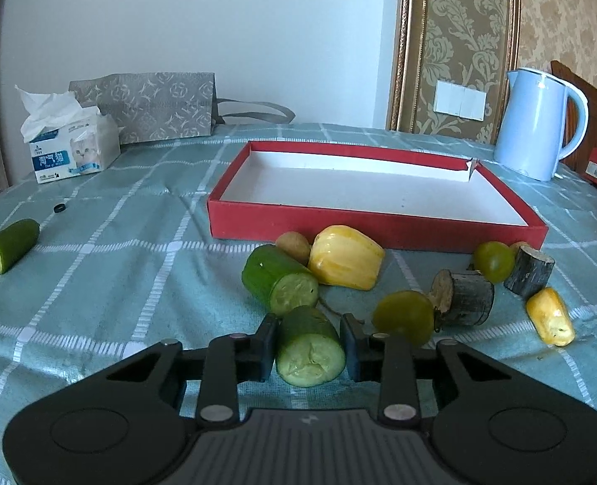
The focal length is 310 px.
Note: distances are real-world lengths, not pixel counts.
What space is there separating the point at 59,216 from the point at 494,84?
40.74 inches

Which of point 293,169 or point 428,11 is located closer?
point 293,169

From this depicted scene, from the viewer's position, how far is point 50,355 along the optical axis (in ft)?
0.444

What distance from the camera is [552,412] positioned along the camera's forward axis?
0.149 ft

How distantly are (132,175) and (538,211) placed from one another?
578mm

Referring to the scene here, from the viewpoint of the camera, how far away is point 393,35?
634 millimetres

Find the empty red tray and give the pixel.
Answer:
[375, 229]

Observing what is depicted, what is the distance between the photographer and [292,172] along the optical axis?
0.385 metres

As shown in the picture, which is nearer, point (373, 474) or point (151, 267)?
point (373, 474)

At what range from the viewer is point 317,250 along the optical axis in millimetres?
205

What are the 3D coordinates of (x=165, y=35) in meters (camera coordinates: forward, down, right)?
(0.641, -0.547, -0.358)

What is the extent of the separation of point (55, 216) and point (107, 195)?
7.1cm

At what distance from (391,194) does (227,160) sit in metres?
0.228

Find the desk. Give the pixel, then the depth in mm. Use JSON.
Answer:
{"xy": [103, 269], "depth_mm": 209}

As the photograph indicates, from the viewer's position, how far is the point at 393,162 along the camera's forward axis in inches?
15.63

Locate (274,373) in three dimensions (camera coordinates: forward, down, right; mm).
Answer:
(149, 67, -12)

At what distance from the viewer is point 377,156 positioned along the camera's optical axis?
1.300 feet

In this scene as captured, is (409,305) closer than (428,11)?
Yes

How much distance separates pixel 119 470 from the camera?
0.038 meters
